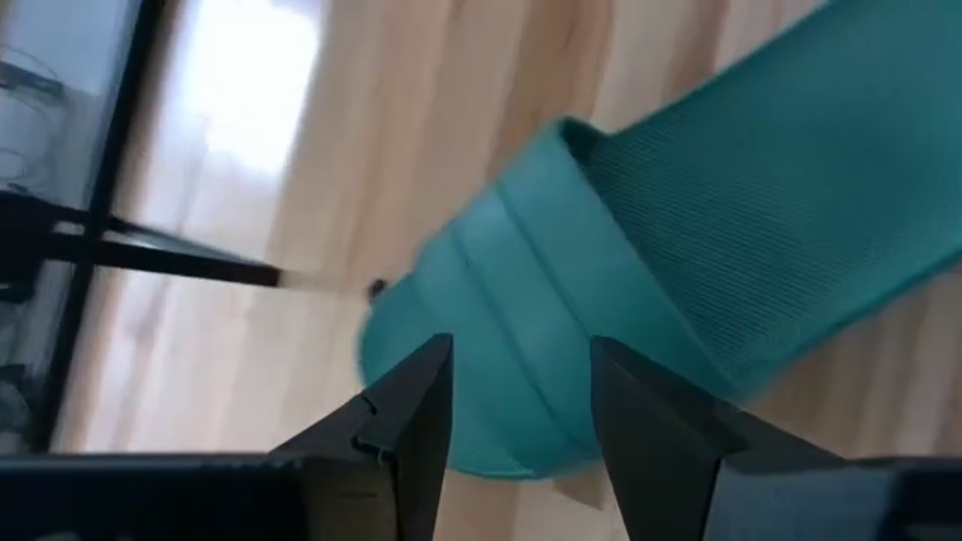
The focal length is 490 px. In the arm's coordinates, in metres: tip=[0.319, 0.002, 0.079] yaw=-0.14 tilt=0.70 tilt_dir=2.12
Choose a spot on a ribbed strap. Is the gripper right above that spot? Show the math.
Ribbed strap: at (525, 325)
Where the gripper would land: (567, 359)
Gap right in the picture ≈ -0.012 m
Gap up in the picture ≈ 0.009 m
Picture right, in the arm's axes = (cos(yaw), sin(yaw)) = (cos(-0.14), sin(-0.14)) = (0.990, -0.140)
Picture up, in the arm's axes = (-sin(yaw), cos(yaw)) = (0.140, 0.990)
Move = gap right × picture right + gap up × picture up = -0.012 × (0.990, -0.140) + 0.009 × (0.140, 0.990) = (-0.011, 0.011) m
Target = tip + move = (0.319, 0.002) + (-0.011, 0.011) = (0.308, 0.013) m
Distance to move = √((-0.011)² + 0.011²) = 0.016 m
Lined up (within 0.02 m)? 0.016 < 0.02, so yes
